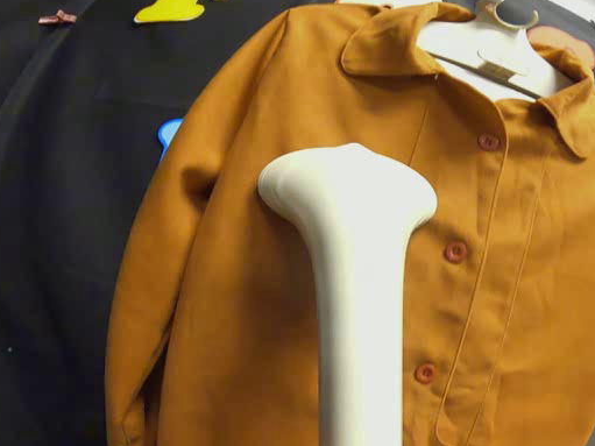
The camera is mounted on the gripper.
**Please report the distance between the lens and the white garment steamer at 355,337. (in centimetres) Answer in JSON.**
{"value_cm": 12.2}

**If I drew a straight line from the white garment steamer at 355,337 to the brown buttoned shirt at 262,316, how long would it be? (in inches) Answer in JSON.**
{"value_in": 5.2}

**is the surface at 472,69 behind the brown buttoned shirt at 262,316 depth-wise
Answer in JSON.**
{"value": true}

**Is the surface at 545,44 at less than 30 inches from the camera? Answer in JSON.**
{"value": true}

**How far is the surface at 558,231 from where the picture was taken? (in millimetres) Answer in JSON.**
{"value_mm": 240}

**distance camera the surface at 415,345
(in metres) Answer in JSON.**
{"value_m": 0.234}

